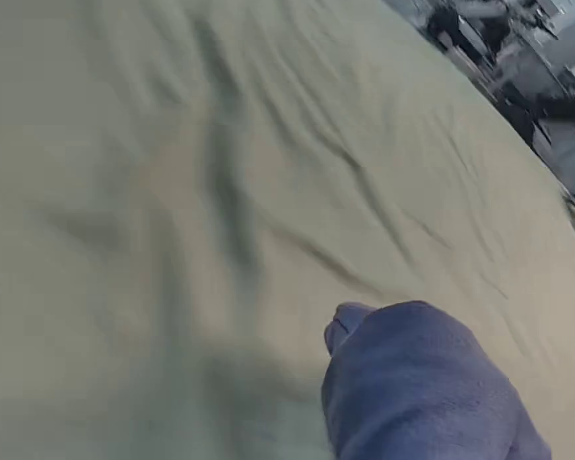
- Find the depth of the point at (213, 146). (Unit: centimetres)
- 25.6 cm
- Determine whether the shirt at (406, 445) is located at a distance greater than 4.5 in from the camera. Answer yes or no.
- no
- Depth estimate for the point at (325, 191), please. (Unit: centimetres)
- 29.0 cm
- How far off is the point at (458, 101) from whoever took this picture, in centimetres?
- 69.3 cm
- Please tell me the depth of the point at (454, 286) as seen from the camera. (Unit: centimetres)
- 31.7 cm
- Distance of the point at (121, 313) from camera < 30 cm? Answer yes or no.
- yes
